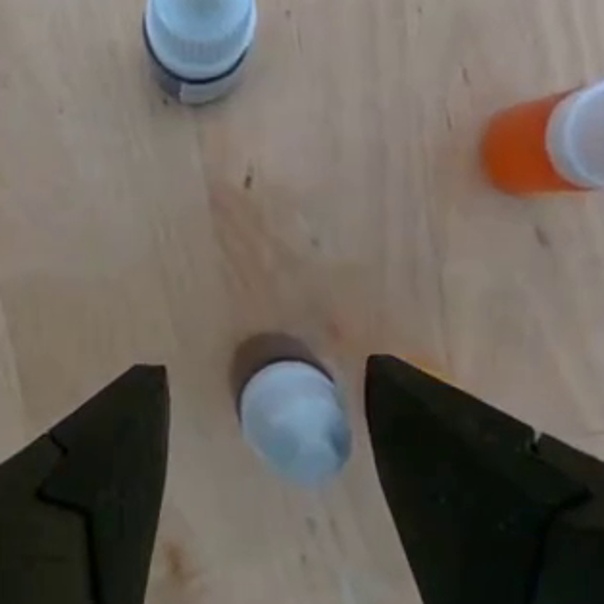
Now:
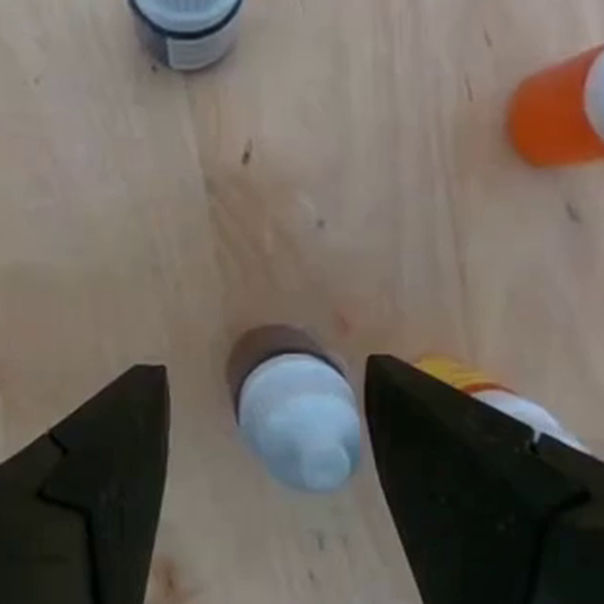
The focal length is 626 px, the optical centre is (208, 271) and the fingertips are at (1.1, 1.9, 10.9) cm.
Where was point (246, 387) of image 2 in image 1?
[247, 391]
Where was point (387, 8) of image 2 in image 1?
[375, 47]
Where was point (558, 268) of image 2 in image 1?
[527, 284]
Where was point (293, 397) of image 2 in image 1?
[289, 400]
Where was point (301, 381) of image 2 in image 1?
[296, 386]
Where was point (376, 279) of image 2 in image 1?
[364, 292]
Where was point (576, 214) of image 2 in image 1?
[543, 236]
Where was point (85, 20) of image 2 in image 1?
[105, 57]
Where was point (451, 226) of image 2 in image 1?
[432, 245]
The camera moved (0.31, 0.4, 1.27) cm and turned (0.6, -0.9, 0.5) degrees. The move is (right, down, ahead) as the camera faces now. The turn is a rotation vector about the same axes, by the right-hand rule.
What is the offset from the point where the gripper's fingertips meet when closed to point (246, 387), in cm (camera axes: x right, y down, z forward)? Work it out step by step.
Match in image 1: (247, 391)
Lens distortion: small
With the camera's turn undone = (247, 391) rotated by (-0.6, 0.9, -0.5) degrees = (258, 398)
Parallax in x = 258 - 246 = 12 px
Pixels from centre = 258 - 208 = 50 px
Depth = (focal length × move right - pixels from centre × move ahead) / parallax = (626 × 0.31 - 50 × 1.27) / 12 = (194.06 - 63.5) / 12 = 130.56 / 12 = 10.9 cm
Right of the camera = (x - centre x) × depth / focal length = (246 - 208) × 10.9 / 626 = 0.7 cm
Down from the camera = (y - centre y) × depth / focal length = (387 - 271) × 10.9 / 626 = 2.0 cm
From the fingertips = (right, down, depth) - fingertips = (0.7, 2.0, 10.9) - (1.1, 1.9, 10.9) = (-0.4, 0.1, 0.0) cm
Is that point where the fingertips would close? yes
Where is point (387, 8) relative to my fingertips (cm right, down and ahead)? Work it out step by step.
Match in image 1: (375, 47)
Lens distortion: small
With the camera's turn undone = (375, 47) rotated by (-0.6, 0.9, -0.5) degrees = (383, 52)
Parallax in y = 52 - 8 = 44 px
Pixels from centre = 52 - 271 = -219 px
Depth = (focal length × move down - pixels from centre × move ahead) / parallax = (626 × 0.4 - (-219) × 1.27) / 44 = (250.4 - (-278.13)) / 44 = 528.53 / 44 = 12.0 cm
Right of the camera = (x - centre x) × depth / focal length = (387 - 208) × 12.0 / 626 = 3.4 cm
Down from the camera = (y - centre y) × depth / focal length = (8 - 271) × 12.0 / 626 = -5.0 cm
From the fingertips = (right, down, depth) - fingertips = (3.4, -5.0, 12.0) - (1.1, 1.9, 10.9) = (2.3, -6.9, 1.1) cm
Is that point where the fingertips would close? no
